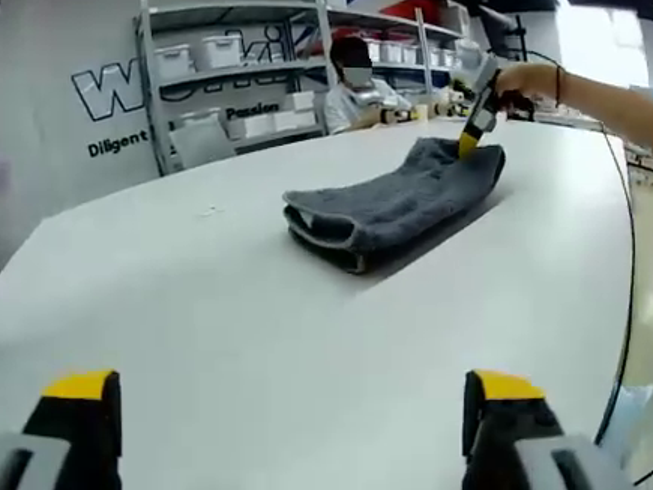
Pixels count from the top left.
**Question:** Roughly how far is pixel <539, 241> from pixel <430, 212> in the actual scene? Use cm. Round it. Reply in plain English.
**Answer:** approx 14 centimetres

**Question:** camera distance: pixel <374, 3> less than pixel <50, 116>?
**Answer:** No

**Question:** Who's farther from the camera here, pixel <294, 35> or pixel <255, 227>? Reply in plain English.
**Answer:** Pixel <294, 35> sits farther back.

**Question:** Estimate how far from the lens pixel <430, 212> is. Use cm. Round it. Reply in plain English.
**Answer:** It's roughly 34 centimetres from the lens.

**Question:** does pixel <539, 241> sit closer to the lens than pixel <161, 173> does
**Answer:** Yes

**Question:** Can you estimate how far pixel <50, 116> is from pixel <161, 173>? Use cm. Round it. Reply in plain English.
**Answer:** Around 120 centimetres.

